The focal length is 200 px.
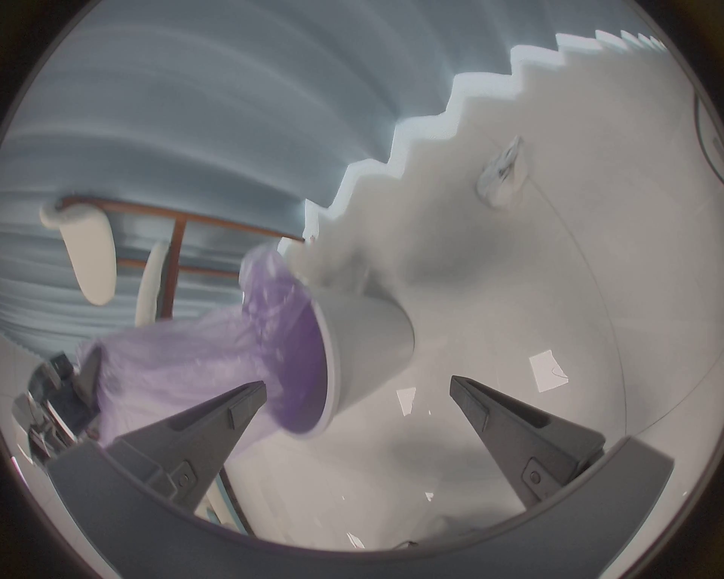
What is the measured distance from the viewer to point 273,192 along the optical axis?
0.535 metres

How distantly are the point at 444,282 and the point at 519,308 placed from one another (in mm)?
140

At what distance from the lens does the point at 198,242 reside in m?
0.536

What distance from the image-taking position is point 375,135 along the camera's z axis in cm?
36.0

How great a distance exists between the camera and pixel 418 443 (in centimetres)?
34.0

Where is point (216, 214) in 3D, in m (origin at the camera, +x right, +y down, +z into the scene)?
(-0.376, -0.196, 0.416)

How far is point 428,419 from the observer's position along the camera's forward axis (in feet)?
1.103

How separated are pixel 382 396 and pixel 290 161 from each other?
592mm

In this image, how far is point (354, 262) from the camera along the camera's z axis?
49.9cm

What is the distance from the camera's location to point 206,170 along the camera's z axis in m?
0.376

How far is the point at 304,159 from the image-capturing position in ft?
1.390

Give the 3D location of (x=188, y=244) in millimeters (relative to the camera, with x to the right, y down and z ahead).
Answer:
(-585, -157, 519)

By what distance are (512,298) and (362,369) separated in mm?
263

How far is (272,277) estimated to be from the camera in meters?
0.184

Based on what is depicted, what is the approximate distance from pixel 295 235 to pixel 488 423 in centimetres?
65.5

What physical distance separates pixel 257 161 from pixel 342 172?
24.2 centimetres

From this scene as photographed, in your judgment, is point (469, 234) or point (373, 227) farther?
point (373, 227)

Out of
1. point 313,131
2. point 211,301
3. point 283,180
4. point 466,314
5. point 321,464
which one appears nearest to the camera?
point 466,314

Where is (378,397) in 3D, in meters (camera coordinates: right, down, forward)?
(0.039, 0.245, 0.415)

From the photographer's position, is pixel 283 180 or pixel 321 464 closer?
pixel 283 180

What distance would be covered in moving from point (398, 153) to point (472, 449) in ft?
2.211

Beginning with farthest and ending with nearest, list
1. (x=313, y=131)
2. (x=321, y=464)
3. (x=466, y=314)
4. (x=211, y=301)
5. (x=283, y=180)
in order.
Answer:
(x=211, y=301) > (x=321, y=464) > (x=283, y=180) > (x=313, y=131) > (x=466, y=314)

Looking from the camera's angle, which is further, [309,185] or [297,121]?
[309,185]
